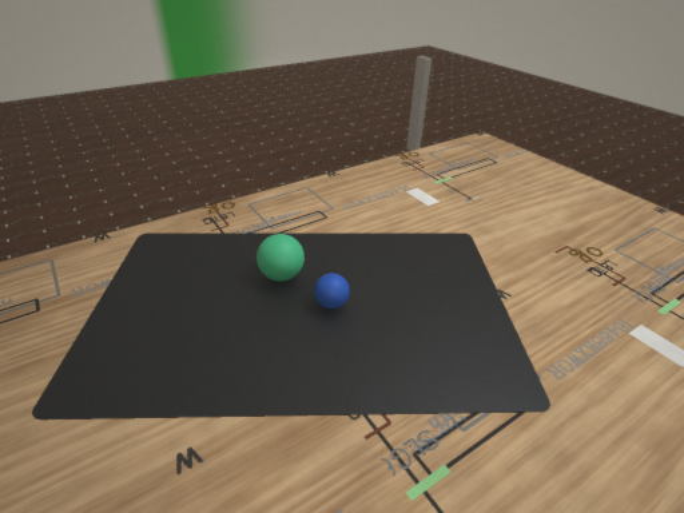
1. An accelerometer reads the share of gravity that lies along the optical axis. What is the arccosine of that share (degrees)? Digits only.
53
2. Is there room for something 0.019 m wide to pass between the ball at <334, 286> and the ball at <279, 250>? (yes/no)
yes
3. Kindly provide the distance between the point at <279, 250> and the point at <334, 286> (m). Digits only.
0.079
